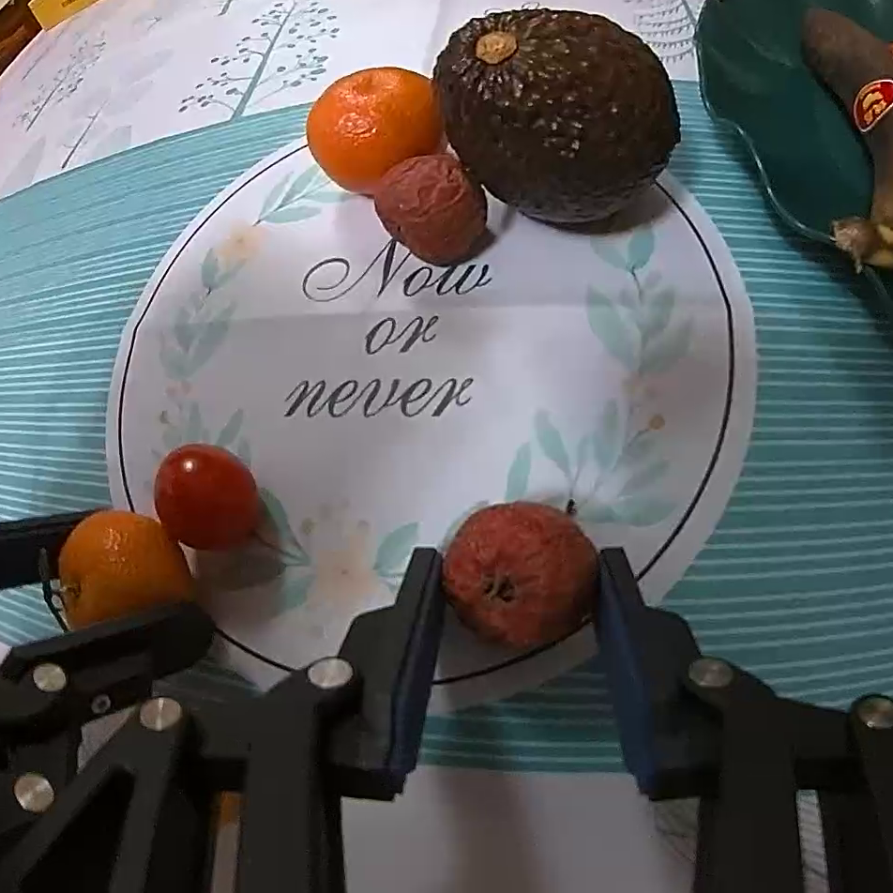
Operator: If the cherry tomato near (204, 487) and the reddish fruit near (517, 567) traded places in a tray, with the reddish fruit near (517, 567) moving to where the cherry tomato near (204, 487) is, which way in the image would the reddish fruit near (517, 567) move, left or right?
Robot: Left.
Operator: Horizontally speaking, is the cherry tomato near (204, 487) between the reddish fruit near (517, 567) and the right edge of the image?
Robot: No.
